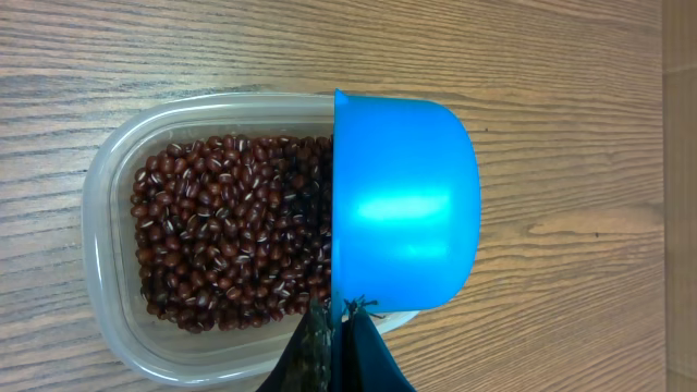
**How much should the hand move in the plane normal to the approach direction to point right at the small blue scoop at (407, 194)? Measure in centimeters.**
Shift 1.8 centimeters to the right and 2.9 centimeters up.

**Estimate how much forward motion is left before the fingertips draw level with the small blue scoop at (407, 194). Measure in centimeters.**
Roughly 2.2 centimeters ahead of the tips.

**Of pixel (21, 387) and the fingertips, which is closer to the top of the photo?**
The fingertips are closer to the top edge than pixel (21, 387).

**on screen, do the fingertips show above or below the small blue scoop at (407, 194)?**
In the camera image, the fingertips are below the small blue scoop at (407, 194).

